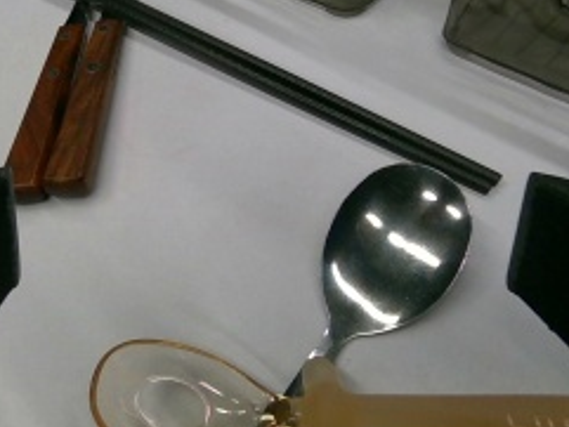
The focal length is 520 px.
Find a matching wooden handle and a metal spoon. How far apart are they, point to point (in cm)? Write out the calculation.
Matching wooden handle: pixel (69, 175), depth ≈ 17.2 cm
Metal spoon: pixel (400, 234), depth ≈ 14.2 cm
Offset across the image ≈ 10.1 cm
Depth offset = 17.2 - 14.2 = 3.0 cm
Total distance = √(offset across the image² + depth offset²) = √(10.1² + 3.0²) = 10.5 cm
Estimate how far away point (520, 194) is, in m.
0.159
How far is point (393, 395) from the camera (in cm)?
11.8
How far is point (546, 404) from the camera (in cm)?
11.0
